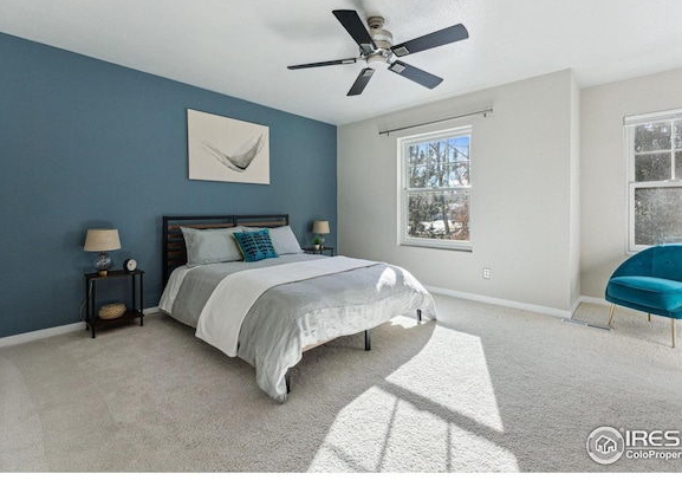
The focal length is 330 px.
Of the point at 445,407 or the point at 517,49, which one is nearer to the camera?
the point at 445,407

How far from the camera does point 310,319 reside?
7.26 ft

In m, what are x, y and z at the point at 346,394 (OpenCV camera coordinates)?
(0.04, 0.97, 2.09)

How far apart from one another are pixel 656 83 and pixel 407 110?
9.14 ft

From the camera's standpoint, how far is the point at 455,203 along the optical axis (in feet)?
14.6

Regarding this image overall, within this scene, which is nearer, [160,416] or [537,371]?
[160,416]

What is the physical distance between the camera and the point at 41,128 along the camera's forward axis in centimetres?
305

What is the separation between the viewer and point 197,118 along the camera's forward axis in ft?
13.1

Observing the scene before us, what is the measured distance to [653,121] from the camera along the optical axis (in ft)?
11.3

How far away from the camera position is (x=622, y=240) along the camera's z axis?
3.68 meters

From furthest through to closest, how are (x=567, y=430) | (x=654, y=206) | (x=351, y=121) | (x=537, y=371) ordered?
(x=351, y=121) > (x=654, y=206) > (x=537, y=371) > (x=567, y=430)

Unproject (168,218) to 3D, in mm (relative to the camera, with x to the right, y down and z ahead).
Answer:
(-1963, -253, 3827)

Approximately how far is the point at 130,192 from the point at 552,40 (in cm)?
436

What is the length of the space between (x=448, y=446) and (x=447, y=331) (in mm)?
1571

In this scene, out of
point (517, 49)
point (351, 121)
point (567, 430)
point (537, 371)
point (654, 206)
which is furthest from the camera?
point (351, 121)

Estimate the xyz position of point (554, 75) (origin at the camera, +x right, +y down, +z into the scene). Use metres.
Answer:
(2.31, -1.78, 3.41)

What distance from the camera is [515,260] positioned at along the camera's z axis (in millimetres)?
3816

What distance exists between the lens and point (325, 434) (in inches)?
67.2

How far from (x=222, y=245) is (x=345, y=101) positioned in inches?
98.1

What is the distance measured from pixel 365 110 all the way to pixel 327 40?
6.65 feet

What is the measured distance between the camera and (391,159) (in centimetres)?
497

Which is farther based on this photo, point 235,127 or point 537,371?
point 235,127

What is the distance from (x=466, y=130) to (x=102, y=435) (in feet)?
14.7
